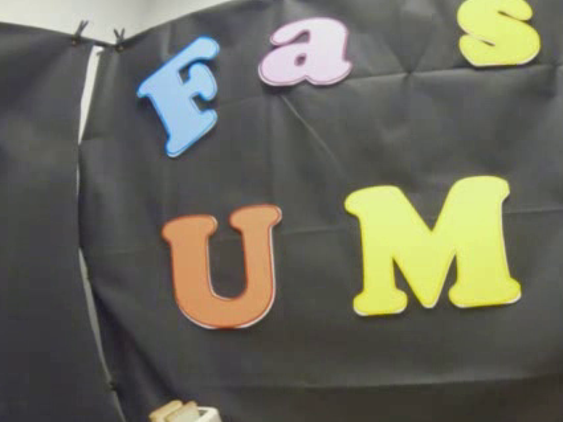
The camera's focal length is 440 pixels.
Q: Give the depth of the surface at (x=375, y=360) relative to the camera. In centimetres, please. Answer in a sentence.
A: The camera sees the surface at (x=375, y=360) at a depth of 82.4 cm.
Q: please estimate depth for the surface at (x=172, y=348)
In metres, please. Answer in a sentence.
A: From the lens, the surface at (x=172, y=348) is about 0.997 m away.
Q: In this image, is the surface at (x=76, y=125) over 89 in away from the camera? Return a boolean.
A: false
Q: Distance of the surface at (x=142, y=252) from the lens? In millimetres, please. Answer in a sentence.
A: In camera coordinates, the surface at (x=142, y=252) has a depth of 1047 mm.
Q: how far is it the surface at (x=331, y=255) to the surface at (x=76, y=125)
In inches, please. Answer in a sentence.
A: The surface at (x=76, y=125) lies at a distance from the surface at (x=331, y=255) of about 33.0 in.
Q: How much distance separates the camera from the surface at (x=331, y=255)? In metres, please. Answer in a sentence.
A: In camera coordinates, the surface at (x=331, y=255) has a depth of 0.911 m.
